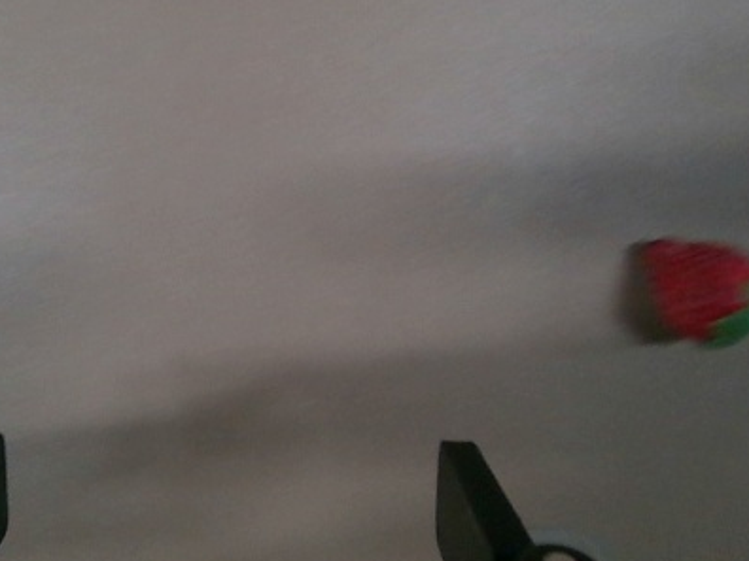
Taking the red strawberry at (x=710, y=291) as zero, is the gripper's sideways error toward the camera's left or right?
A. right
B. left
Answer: B
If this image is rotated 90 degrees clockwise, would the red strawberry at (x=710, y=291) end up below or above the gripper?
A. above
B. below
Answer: B
